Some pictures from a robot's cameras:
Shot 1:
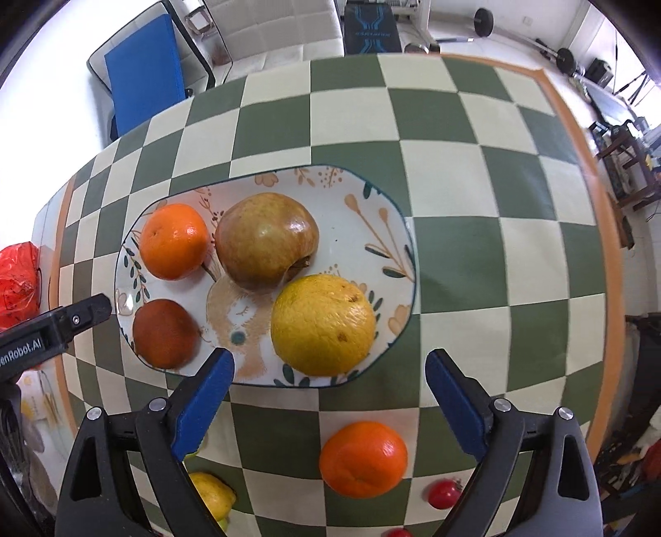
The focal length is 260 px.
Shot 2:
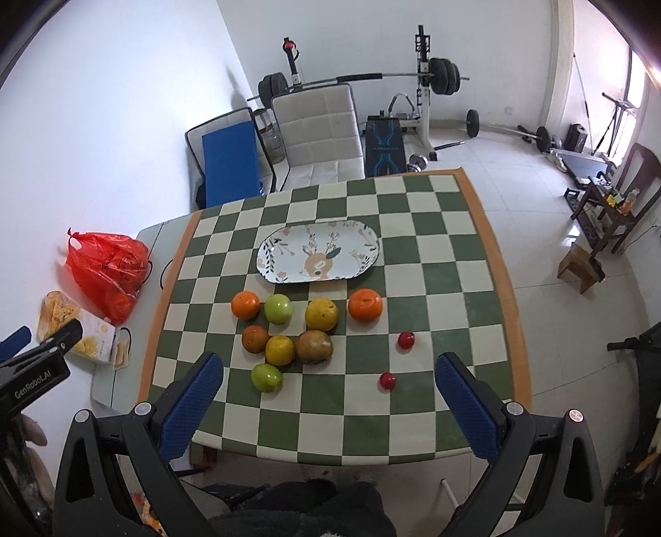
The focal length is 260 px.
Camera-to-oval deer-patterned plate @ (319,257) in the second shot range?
56.7cm

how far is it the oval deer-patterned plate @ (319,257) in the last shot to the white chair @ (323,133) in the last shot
88.7cm

